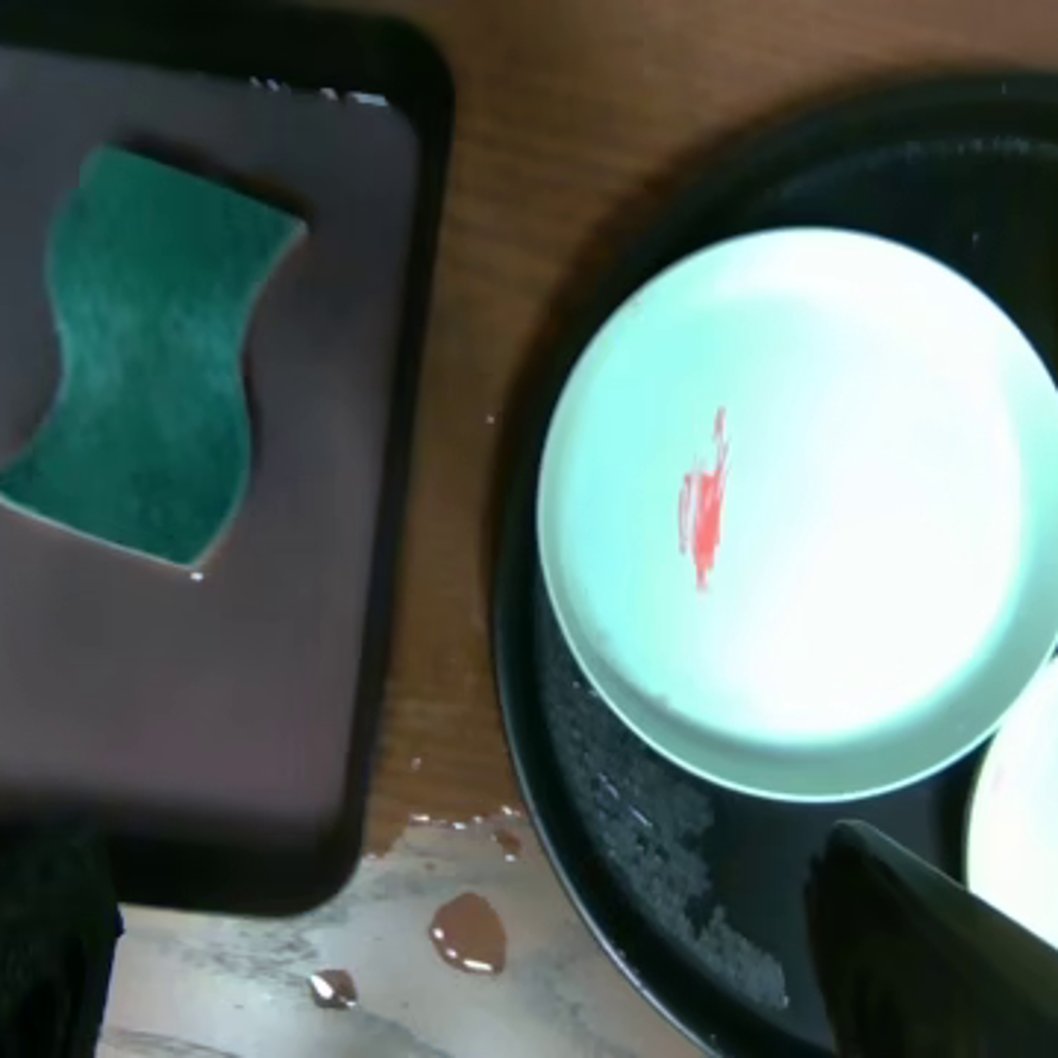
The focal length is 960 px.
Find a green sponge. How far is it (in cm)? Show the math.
Pixel: (171, 245)
Endpoints: (103, 539), (193, 177)
Size in pixels = √((193 − 103)² + (539 − 177)²) = 373 px
Real size ≈ 11.2 cm
Distance = focal length × real size / size in pixels = 960 × 11.2 / 373 = 28.8 cm
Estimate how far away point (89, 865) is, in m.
0.092
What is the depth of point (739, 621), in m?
0.324
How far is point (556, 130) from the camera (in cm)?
33.0
